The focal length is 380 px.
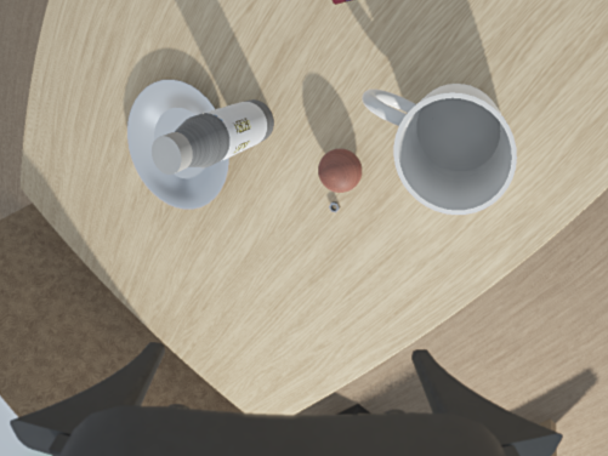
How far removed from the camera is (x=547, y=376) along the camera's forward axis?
1353 mm

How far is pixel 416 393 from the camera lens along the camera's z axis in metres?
1.685

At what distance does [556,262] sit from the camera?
117.2 cm

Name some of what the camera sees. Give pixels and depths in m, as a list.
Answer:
- bottle (212, 136): 0.284 m
- mug (449, 147): 0.305 m
- ball (340, 170): 0.318 m
- plate (162, 119): 0.413 m

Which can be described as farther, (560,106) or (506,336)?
(506,336)

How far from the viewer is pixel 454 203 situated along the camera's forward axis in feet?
0.805

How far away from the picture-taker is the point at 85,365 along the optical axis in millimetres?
583

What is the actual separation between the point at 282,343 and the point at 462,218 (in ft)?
0.951

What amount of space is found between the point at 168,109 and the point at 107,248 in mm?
292

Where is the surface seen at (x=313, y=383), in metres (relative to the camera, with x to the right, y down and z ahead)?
(0.014, 0.217, 0.505)

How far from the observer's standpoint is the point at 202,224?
0.461 meters

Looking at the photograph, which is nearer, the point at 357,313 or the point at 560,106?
the point at 560,106

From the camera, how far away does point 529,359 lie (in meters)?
1.363

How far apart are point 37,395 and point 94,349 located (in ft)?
0.478

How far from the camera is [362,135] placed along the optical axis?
13.24 inches

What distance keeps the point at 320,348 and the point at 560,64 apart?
0.408 meters

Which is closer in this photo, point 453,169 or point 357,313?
point 453,169

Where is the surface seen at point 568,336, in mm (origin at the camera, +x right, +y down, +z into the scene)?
(1072, 421, 1249)
